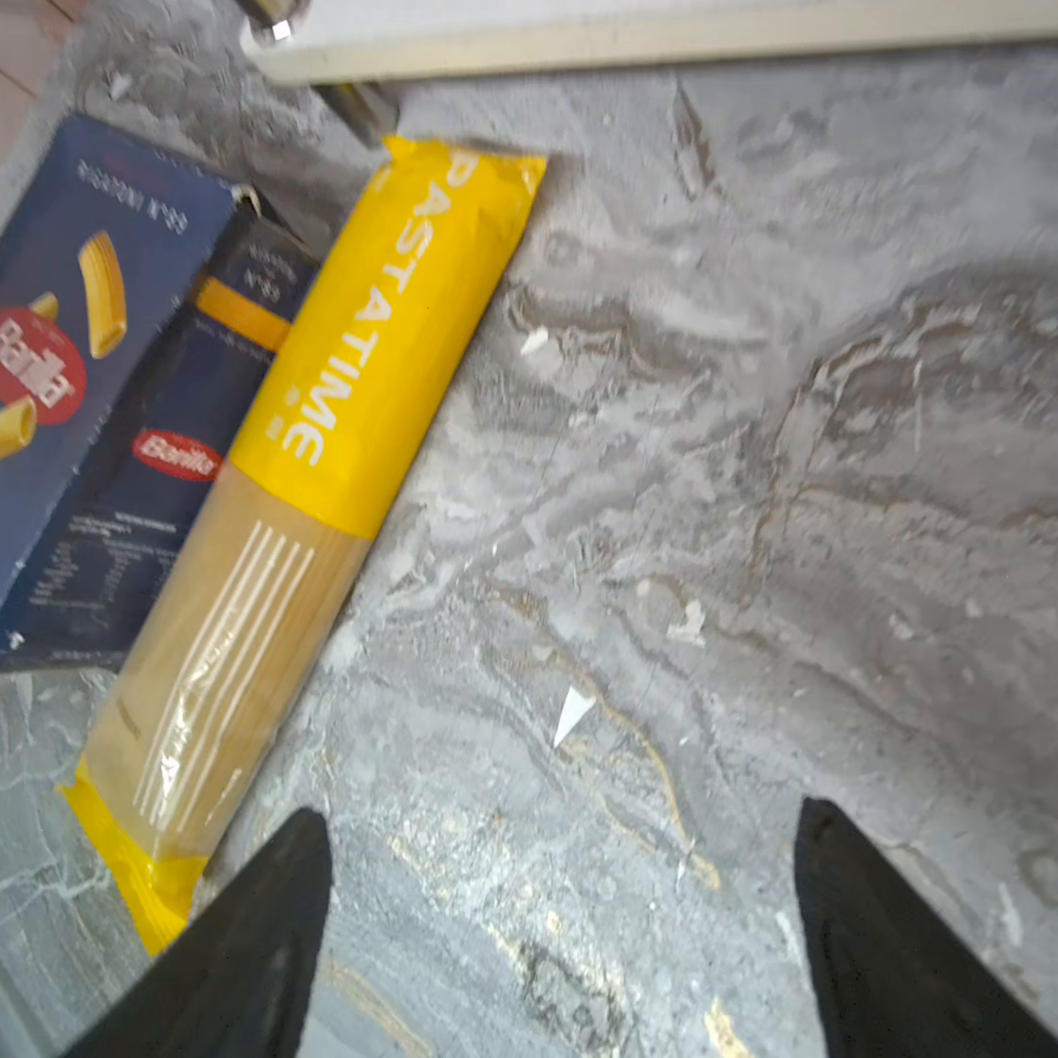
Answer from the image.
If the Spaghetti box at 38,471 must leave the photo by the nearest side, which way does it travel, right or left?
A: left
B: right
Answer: A: left
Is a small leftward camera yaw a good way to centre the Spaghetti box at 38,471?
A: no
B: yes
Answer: B: yes
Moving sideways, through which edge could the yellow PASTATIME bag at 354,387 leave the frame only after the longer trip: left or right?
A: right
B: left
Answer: A: right
